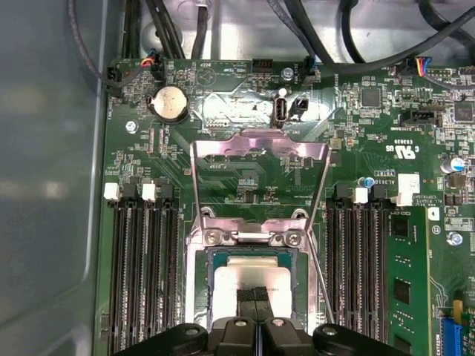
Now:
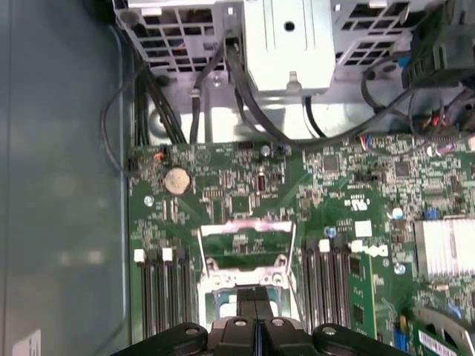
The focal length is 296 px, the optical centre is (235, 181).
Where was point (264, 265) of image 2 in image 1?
[277, 217]
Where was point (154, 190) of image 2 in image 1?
[139, 115]
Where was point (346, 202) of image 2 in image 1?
[388, 148]
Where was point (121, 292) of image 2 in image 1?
[84, 240]
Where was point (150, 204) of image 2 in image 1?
[133, 131]
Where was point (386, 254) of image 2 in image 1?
[437, 219]
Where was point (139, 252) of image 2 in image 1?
[111, 186]
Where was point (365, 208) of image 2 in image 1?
[413, 156]
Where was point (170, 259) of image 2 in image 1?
[152, 198]
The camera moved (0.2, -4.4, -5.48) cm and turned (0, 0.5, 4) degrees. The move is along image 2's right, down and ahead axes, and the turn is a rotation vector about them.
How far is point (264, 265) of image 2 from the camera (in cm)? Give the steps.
In image 1: (277, 217)
Lens distortion: small
Without the rotation = (277, 217) rotated by (0, -0.5, -4) degrees = (277, 214)
Shift in y = 214 − 265 = -51 px
Pixels from centre = 214 − 181 = 33 px
Depth = (focal length × move down − pixels from centre × move ahead) ÷ shift = (296 × (-4.4) − 33 × (-5.48)) ÷ (-51) = (-1302.4 − (-180.84)) ÷ (-51) = -1121.56 ÷ (-51) = 22.0 cm
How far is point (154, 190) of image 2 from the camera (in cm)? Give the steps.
In image 1: (139, 115)
Lens distortion: small
Without the rotation = (139, 115) rotated by (0, -0.5, -4) degrees = (132, 122)
Shift in y = 122 − 190 = -68 px
Pixels from centre = 122 − 181 = -59 px
Depth = (focal length × move down − pixels from centre × move ahead) ÷ shift = (296 × (-4.4) − (-59) × (-5.48)) ÷ (-68) = (-1302.4 − 323.32) ÷ (-68) = -1625.72 ÷ (-68) = 23.9 cm
